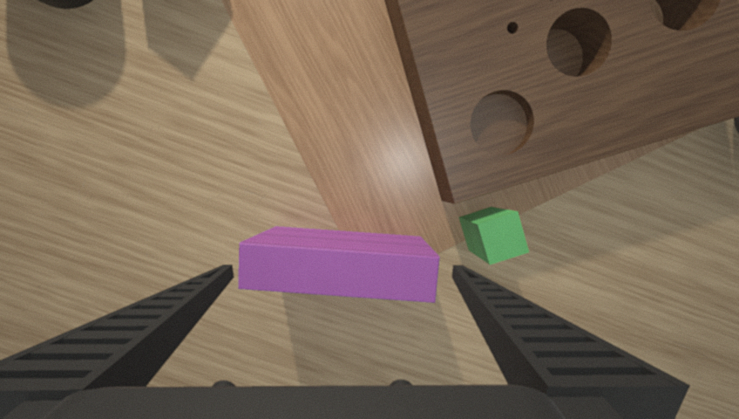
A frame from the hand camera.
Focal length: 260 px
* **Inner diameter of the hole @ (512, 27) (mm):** 8
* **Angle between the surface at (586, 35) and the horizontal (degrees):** 90
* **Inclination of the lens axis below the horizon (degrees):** 84
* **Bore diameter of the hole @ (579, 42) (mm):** 43
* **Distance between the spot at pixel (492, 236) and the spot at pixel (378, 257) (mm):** 84
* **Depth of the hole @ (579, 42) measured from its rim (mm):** 24
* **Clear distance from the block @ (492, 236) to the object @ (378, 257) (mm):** 35
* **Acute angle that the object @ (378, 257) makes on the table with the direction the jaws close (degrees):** 4
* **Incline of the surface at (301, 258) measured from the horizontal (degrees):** 0
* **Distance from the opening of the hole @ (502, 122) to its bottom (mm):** 9
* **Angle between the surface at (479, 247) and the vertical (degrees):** 0
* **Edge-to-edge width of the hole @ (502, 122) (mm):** 44
